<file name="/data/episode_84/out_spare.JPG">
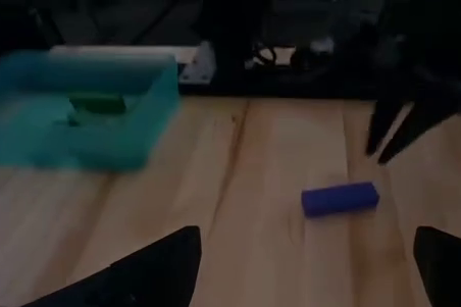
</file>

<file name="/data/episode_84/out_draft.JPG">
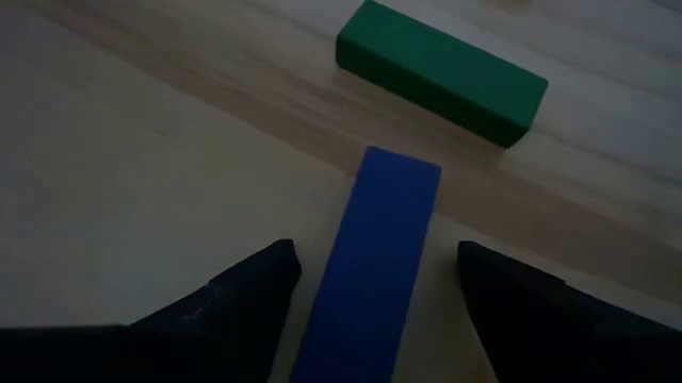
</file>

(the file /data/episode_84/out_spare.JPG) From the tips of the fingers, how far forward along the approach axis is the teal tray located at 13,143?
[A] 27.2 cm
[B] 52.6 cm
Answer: A
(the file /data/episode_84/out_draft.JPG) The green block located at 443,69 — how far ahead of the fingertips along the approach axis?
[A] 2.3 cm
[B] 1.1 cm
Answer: A
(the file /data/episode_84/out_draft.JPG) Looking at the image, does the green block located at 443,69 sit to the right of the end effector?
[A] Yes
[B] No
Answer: A
